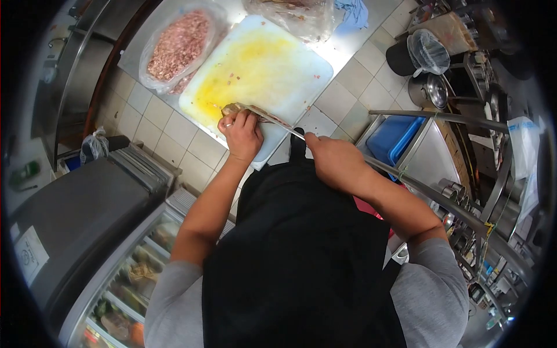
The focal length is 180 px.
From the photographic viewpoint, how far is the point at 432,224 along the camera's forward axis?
0.813 feet

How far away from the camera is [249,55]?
17.13 inches

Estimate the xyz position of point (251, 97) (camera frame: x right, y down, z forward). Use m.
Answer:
(-0.078, -0.222, 0.476)

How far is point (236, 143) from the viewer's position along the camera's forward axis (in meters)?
0.44

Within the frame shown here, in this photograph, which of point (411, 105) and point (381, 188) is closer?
point (381, 188)

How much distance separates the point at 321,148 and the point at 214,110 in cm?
34.0

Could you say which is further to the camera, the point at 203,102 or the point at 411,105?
the point at 411,105

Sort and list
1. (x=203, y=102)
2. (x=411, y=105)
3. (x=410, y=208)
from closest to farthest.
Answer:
(x=410, y=208) < (x=203, y=102) < (x=411, y=105)

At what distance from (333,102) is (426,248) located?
128.6 cm

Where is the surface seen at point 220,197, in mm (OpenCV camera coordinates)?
(-135, 54, 402)

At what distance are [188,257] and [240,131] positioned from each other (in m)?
0.31

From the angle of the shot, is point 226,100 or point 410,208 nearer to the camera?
point 410,208

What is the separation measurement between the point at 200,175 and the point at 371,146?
4.661 feet

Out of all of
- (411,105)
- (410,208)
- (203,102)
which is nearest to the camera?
(410,208)

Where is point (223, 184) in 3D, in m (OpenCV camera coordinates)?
(-0.135, 0.024, 0.421)

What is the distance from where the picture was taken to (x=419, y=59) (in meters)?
0.76

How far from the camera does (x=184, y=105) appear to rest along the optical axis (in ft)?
1.52

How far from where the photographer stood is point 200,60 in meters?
0.40

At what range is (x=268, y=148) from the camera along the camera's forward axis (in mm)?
530

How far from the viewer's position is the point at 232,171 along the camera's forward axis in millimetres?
451

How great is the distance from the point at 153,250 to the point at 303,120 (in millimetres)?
1344

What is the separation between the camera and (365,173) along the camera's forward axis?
30.4 centimetres

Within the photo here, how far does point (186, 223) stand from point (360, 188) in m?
0.37
